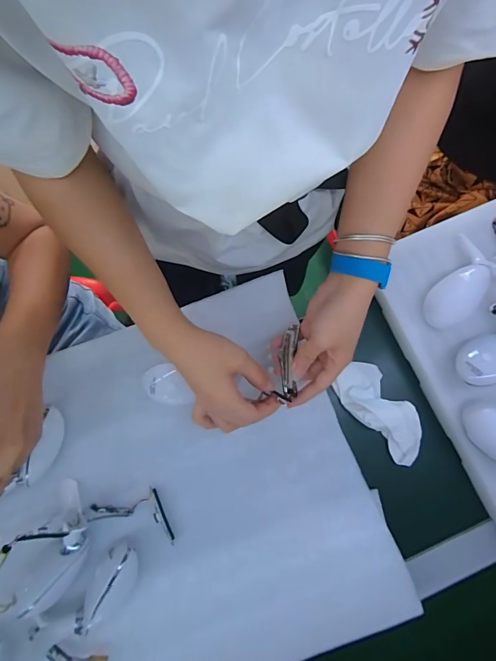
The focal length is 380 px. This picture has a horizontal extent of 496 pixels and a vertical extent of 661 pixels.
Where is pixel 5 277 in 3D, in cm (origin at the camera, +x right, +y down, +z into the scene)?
(-34.3, -7.6, 53.3)

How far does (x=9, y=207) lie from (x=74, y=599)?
412 millimetres

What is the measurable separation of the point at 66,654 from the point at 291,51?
21.18 inches

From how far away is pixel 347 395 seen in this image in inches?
18.11

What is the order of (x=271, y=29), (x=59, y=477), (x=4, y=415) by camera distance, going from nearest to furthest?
(x=271, y=29) < (x=4, y=415) < (x=59, y=477)

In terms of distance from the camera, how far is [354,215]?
1.167 feet

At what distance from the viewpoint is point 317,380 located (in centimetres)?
39.9

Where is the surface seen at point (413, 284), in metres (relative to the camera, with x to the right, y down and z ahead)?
(0.204, -0.058, 0.468)

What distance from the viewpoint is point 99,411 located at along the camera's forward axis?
0.454 meters

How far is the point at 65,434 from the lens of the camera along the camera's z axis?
1.435 ft

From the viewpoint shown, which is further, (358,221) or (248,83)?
(358,221)

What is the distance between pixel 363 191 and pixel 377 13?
18.4 centimetres

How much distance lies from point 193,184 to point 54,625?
43.2 centimetres

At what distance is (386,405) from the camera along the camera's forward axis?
1.480 ft

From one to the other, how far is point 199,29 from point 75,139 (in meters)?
0.175

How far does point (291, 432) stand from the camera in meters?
0.456

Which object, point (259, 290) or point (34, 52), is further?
point (259, 290)

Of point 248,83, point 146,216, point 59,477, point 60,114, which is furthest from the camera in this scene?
point 59,477

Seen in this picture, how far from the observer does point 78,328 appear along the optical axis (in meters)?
0.633

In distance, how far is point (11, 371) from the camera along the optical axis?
13.51 inches

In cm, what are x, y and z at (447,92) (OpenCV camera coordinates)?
(16.4, -19.6, 30.0)

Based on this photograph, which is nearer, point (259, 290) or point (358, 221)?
point (358, 221)

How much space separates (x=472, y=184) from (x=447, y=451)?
0.447 metres
